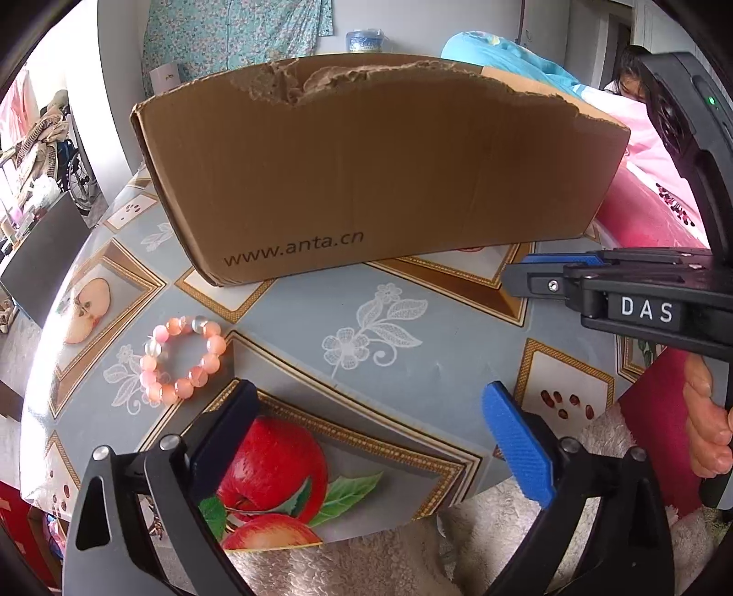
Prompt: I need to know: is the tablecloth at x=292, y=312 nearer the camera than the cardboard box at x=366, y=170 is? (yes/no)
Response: no

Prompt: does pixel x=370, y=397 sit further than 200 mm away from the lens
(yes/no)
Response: no

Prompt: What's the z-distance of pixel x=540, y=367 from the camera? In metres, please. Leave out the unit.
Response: 0.122

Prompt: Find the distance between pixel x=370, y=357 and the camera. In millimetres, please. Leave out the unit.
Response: 127

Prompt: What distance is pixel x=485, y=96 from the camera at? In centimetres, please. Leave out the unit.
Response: 8.9

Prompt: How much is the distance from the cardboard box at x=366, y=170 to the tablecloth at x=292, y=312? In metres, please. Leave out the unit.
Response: 0.079

